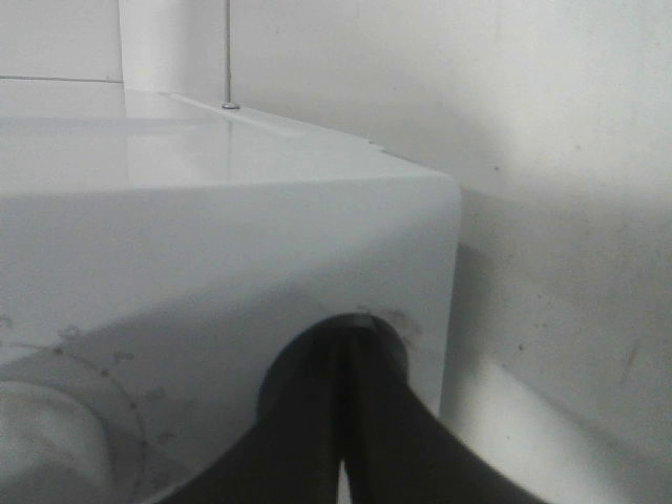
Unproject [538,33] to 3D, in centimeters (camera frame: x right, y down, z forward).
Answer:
(4.3, -4.2, 11.2)

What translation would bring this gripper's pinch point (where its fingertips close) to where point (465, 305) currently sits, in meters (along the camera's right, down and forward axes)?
(0.034, -0.012, 0.019)

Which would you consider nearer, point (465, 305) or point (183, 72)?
point (465, 305)

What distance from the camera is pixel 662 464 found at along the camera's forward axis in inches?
3.65

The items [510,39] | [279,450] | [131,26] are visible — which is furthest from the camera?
[131,26]

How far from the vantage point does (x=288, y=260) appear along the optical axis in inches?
3.79

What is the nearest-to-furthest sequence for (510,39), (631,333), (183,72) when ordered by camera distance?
(631,333)
(510,39)
(183,72)

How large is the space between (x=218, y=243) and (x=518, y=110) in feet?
0.240

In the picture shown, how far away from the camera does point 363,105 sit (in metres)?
0.183

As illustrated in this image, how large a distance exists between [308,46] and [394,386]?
0.173 m

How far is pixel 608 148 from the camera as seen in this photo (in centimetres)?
9.8

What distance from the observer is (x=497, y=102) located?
124 mm

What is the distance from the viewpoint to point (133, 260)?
0.085 m

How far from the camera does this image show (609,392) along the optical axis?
10.2 cm

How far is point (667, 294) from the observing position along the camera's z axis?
90 millimetres

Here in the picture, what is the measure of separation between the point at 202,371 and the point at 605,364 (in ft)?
0.250

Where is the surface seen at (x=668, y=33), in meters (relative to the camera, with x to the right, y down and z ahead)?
(0.055, -0.033, 0.087)

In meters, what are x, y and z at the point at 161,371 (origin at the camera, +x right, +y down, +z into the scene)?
(-0.030, 0.024, 0.091)

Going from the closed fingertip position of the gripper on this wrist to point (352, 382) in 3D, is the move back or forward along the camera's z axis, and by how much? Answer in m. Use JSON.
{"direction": "back", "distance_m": 0.025}

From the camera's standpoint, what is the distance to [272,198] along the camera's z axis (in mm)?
93

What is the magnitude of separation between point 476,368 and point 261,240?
0.075m

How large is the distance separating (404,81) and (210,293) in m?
0.098

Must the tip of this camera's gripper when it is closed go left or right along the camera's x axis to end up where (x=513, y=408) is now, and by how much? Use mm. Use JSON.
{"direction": "right", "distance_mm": 42}

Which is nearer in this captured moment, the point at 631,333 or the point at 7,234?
the point at 7,234

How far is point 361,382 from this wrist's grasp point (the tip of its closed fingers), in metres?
0.029

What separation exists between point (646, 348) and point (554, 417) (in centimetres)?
2.9

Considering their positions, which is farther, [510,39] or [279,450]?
[510,39]
